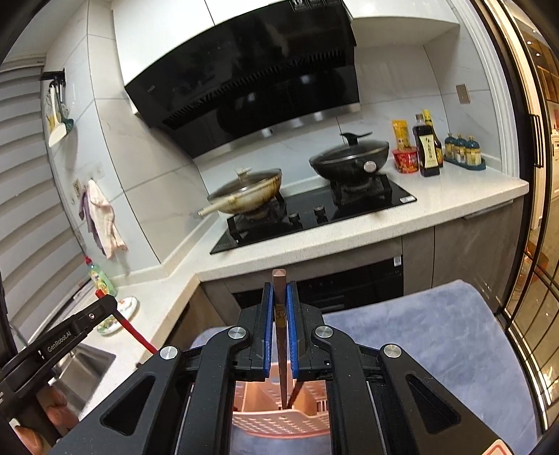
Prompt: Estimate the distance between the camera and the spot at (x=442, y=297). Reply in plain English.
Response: Its depth is about 34.3 centimetres.

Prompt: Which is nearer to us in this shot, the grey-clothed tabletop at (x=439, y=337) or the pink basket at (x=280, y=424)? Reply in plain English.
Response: The pink basket, by the look of it.

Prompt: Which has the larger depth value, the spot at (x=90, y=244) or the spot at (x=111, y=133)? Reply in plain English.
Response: I think the spot at (x=90, y=244).

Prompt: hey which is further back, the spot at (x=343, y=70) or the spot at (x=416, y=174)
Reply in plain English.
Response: The more distant is the spot at (x=416, y=174).

